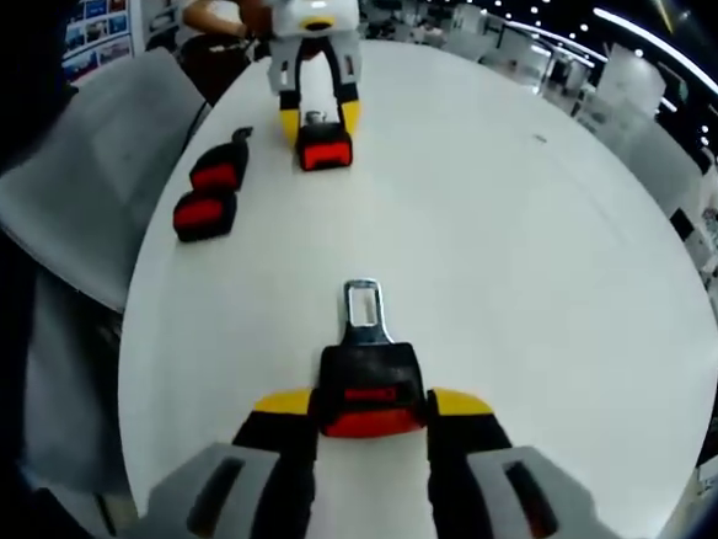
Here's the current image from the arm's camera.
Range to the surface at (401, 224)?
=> The surface at (401, 224) lies at roughly 207 millimetres from the camera.
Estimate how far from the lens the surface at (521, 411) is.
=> The distance between the lens and the surface at (521, 411) is 125 millimetres.
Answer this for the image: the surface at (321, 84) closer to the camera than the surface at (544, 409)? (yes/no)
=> no
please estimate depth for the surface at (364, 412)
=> Along the camera's viewing axis, the surface at (364, 412) is 102 millimetres out.
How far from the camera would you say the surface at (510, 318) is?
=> The distance from the camera to the surface at (510, 318) comes out to 163 millimetres.
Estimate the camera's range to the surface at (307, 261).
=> The distance from the camera to the surface at (307, 261) is 181 millimetres.
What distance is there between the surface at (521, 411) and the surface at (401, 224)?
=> The surface at (521, 411) and the surface at (401, 224) are 167 millimetres apart.
